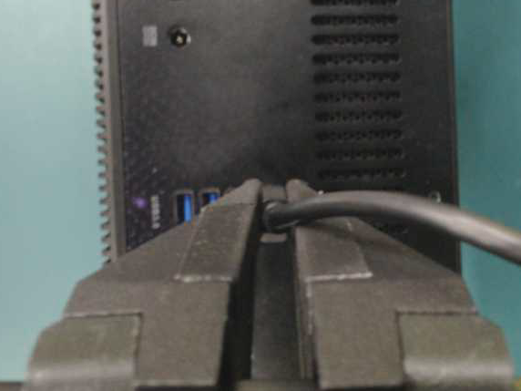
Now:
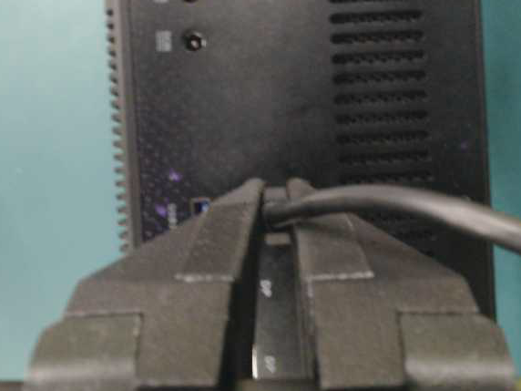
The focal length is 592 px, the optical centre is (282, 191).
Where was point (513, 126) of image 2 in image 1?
[474, 129]
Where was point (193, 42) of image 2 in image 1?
[178, 38]
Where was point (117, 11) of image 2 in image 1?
[104, 4]
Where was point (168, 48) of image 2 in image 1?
[154, 43]
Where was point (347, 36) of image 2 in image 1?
[327, 38]
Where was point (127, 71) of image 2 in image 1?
[113, 64]
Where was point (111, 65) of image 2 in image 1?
[96, 58]
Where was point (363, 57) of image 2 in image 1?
[342, 58]
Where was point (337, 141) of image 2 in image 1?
[316, 138]
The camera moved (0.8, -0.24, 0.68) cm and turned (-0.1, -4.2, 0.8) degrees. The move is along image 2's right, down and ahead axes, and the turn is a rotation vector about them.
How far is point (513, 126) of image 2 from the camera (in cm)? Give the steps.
Match in image 1: (474, 129)
Lens distortion: small
With the camera's turn undone = (474, 129) rotated by (0.1, 4.2, -0.8) degrees = (522, 123)
Shift in x = 522 - 513 = 9 px, too small to triangulate
Depth ~ 33.1 cm
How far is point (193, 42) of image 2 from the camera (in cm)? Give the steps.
Match in image 1: (178, 38)
Lens distortion: small
With the camera's turn undone = (178, 38) rotated by (0.1, 4.2, -0.8) degrees = (220, 40)
Shift in x = 220 - 193 = 27 px
Pixels from centre = 220 - 282 = -62 px
Depth = (focal length * move right - pixels from centre * move ahead) / shift = (592 * 0.8 - (-62) * 0.68) / 27 = (473.6 - (-42.16)) / 27 = 515.76 / 27 = 19.1 cm
